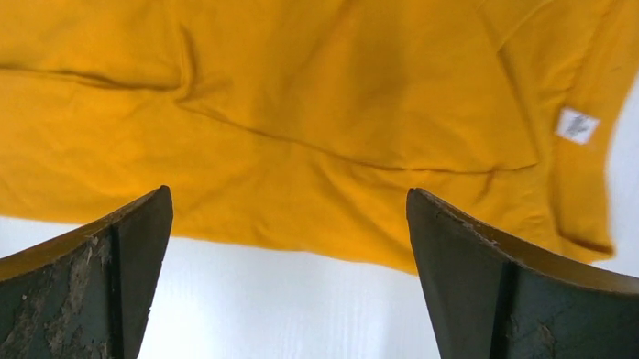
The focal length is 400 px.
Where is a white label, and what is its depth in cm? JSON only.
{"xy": [576, 125], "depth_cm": 20.5}
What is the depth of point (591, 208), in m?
0.22
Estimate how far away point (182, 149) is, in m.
0.25
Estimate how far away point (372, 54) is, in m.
0.21
